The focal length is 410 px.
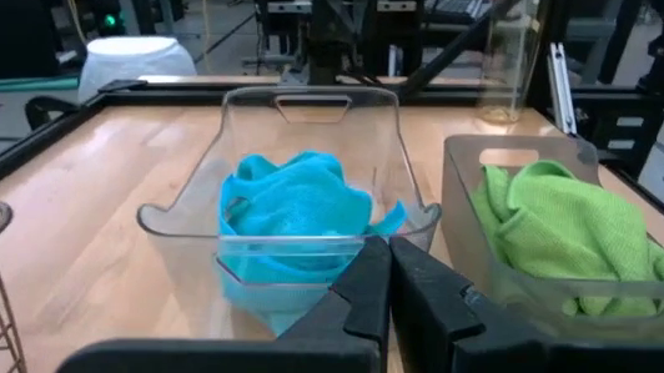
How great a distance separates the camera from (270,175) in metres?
0.400

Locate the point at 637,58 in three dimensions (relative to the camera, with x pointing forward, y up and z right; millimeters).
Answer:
(3023, 1001, 2375)

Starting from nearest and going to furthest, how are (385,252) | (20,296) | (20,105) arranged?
(385,252) < (20,296) < (20,105)

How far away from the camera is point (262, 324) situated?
288mm

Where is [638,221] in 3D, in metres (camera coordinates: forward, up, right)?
(0.260, -0.024, 0.207)

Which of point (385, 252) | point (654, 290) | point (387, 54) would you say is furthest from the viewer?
point (387, 54)

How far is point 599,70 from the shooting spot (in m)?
2.581

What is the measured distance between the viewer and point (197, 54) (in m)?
4.337

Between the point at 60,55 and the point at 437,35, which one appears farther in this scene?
the point at 60,55

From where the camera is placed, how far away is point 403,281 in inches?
3.44

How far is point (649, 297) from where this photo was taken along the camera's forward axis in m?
0.210

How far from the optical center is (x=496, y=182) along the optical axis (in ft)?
1.052

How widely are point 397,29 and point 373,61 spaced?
0.542 metres

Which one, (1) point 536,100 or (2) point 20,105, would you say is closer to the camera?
(1) point 536,100

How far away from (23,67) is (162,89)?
432.0cm

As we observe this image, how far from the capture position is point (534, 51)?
0.600 metres

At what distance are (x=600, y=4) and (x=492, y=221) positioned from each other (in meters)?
2.875

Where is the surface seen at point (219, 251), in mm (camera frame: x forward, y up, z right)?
(223, -35, -61)

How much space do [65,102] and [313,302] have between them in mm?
566

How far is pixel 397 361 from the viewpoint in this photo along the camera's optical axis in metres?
0.264

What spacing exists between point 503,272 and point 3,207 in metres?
0.259

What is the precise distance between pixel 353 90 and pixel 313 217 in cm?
19.0

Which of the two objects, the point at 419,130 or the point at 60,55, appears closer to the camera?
the point at 419,130
